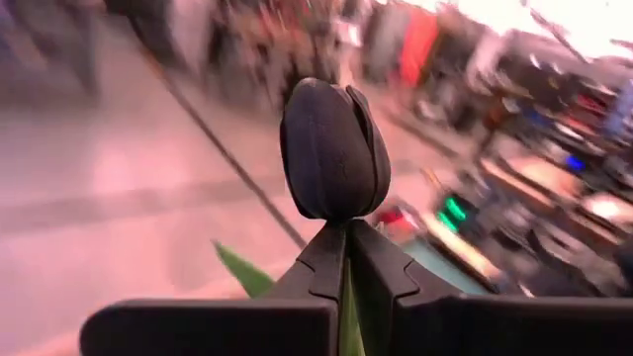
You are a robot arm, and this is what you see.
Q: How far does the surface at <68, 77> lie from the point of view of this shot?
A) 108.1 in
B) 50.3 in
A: A
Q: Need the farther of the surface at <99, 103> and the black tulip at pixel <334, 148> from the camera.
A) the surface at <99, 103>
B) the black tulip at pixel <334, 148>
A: A
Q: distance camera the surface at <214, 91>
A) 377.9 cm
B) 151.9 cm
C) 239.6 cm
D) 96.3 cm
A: A
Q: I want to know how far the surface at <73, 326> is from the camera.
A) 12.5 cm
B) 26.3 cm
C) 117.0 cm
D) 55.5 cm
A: C
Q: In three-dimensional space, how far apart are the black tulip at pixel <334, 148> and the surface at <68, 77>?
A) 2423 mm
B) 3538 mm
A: B
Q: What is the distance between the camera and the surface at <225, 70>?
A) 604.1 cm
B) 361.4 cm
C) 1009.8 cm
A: B
